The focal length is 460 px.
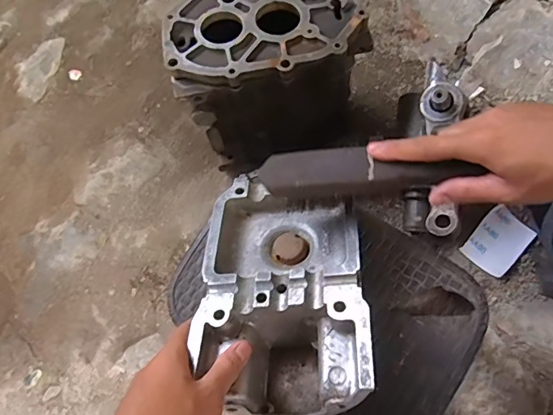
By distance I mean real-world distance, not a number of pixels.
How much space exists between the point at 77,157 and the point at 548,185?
78.8 centimetres

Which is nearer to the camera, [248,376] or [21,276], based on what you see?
[248,376]

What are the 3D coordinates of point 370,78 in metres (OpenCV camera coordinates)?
(0.175, -0.241, 0.841)

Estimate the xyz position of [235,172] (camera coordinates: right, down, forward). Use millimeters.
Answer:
(-71, -60, 797)

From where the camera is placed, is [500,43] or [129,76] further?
[129,76]

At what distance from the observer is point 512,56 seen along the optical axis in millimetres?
776

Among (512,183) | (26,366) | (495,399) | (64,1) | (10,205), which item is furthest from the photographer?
(64,1)

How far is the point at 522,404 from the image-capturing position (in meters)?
0.600

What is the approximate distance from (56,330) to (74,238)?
0.155m

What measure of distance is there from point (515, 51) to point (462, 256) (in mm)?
380

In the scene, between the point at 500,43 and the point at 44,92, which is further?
the point at 44,92

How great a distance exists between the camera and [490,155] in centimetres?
31.8

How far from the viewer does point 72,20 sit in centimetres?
96.1

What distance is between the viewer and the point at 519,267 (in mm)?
680

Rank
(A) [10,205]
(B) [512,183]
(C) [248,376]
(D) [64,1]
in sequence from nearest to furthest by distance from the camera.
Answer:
(B) [512,183] → (C) [248,376] → (A) [10,205] → (D) [64,1]

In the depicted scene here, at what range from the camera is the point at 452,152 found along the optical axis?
333 mm

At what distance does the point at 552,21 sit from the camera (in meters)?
0.789

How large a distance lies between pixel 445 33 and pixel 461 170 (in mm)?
589

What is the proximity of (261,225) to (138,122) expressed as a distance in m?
0.517

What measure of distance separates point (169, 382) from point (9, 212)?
0.678m

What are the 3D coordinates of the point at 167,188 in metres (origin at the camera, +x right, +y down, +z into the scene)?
(-0.194, -0.033, 0.824)

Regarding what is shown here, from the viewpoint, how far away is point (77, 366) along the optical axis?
0.744 meters

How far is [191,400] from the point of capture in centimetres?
30.4
